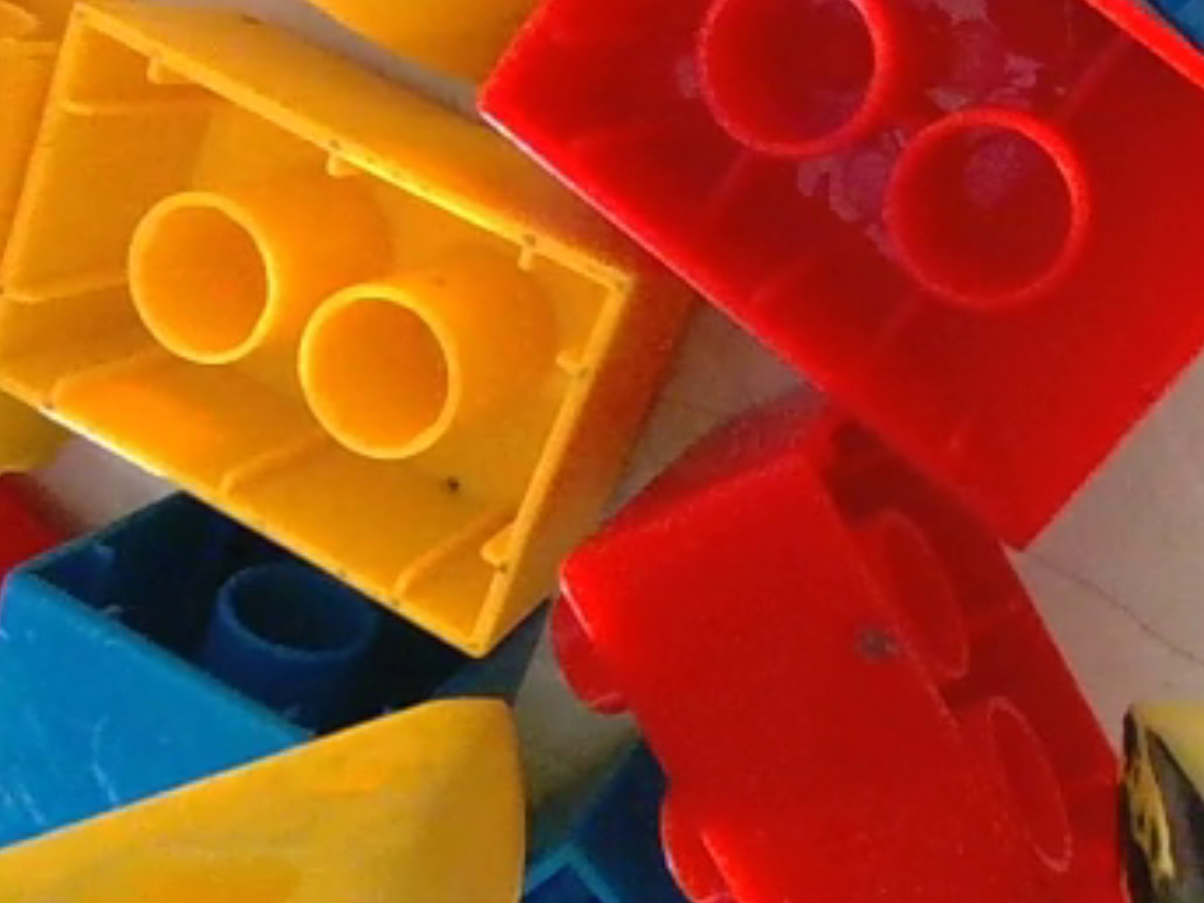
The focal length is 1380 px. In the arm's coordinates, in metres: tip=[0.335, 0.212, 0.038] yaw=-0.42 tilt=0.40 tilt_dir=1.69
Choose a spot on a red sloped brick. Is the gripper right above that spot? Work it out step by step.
Red sloped brick: at (848, 757)
Spot straight below the gripper: (817, 775)
Error right in the picture ≈ 0.003 m
Error up in the picture ≈ 0.003 m
Picture right, in the arm's axes = (cos(yaw), sin(yaw)) = (cos(-0.42), sin(-0.42)) = (0.913, -0.408)
Picture up, in the arm's axes = (-sin(yaw), cos(yaw)) = (0.408, 0.913)
Move = error right × picture right + error up × picture up = 0.003 × (0.913, -0.408) + 0.003 × (0.408, 0.913) = (0.004, 0.002) m
Goal = tip + move = (0.335, 0.212) + (0.004, 0.002) = (0.339, 0.214) m
Length of the move = √(0.004² + 0.002²) = 0.004 m
Lined up (within 0.02 m)? 0.004 < 0.02, so yes
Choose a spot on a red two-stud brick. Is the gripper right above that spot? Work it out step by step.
Red two-stud brick: at (918, 131)
Spot straight below the gripper: (817, 775)
Error right in the picture ≈ 0.006 m
Error up in the picture ≈ 0.042 m
Picture right, in the arm's axes = (cos(yaw), sin(yaw)) = (cos(-0.42), sin(-0.42)) = (0.913, -0.408)
Picture up, in the arm's axes = (-sin(yaw), cos(yaw)) = (0.408, 0.913)
Move = error right × picture right + error up × picture up = 0.006 × (0.913, -0.408) + 0.042 × (0.408, 0.913) = (0.023, 0.036) m
Goal = tip + move = (0.335, 0.212) + (0.023, 0.036) = (0.358, 0.248) m
Length of the move = √(0.023² + 0.036²) = 0.043 m
Lined up (within 0.02 m)? 0.043 ≥ 0.02, so no
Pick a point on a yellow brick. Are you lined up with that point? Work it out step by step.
Yellow brick: at (306, 306)
Spot straight below the gripper: (817, 775)
Error right in the picture ≈ -0.041 m
Error up in the picture ≈ 0.030 m
Picture right, in the arm's axes = (cos(yaw), sin(yaw)) = (cos(-0.42), sin(-0.42)) = (0.913, -0.408)
Picture up, in the arm's axes = (-sin(yaw), cos(yaw)) = (0.408, 0.913)
Move = error right × picture right + error up × picture up = -0.041 × (0.913, -0.408) + 0.030 × (0.408, 0.913) = (-0.025, 0.044) m
Goal = tip + move = (0.335, 0.212) + (-0.025, 0.044) = (0.310, 0.256) m
Length of the move = √((-0.025)² + 0.044²) = 0.051 m
Lined up (within 0.02 m)? 0.051 ≥ 0.02, so no
